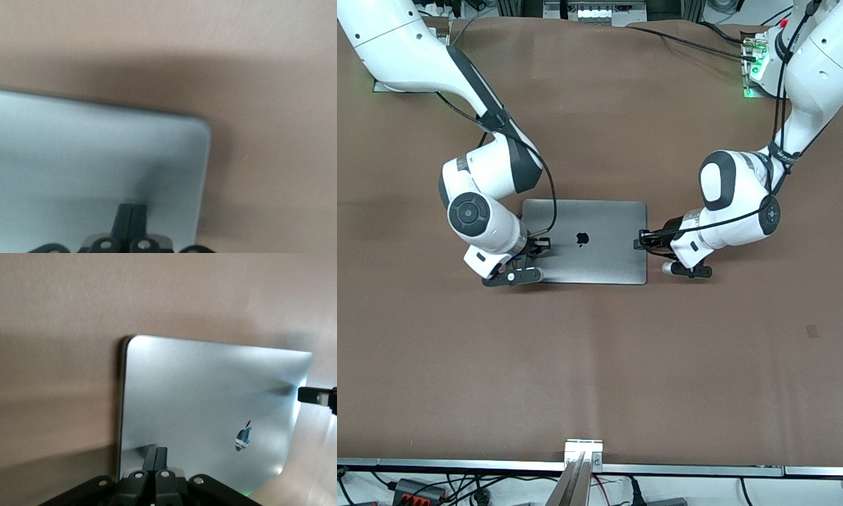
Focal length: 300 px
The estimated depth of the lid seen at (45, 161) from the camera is 168 millimetres.
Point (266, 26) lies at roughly 147 millimetres from the camera.
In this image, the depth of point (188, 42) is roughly 152 millimetres.
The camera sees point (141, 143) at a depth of 159 millimetres.
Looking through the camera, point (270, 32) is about 148 millimetres away.
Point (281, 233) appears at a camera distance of 176 millimetres.
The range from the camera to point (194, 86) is 158 millimetres.
